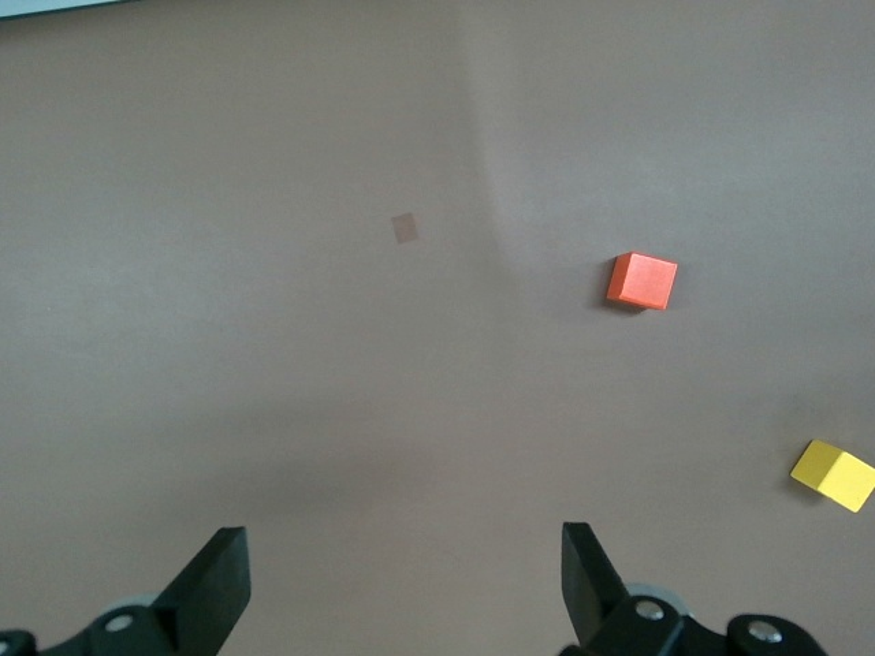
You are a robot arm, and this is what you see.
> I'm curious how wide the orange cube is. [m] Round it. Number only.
0.06
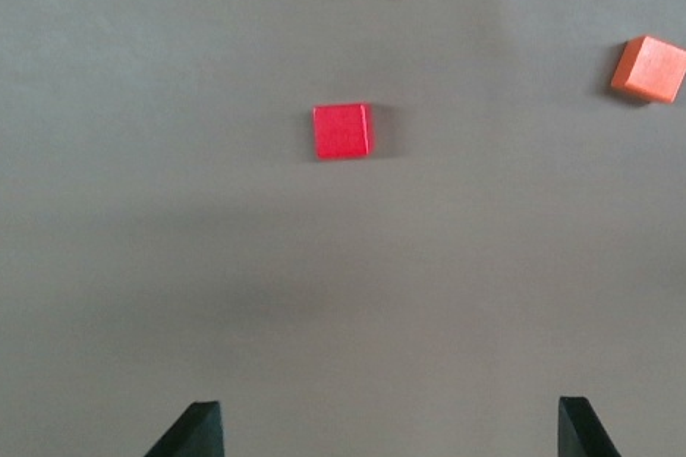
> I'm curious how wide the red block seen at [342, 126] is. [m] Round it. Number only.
0.05
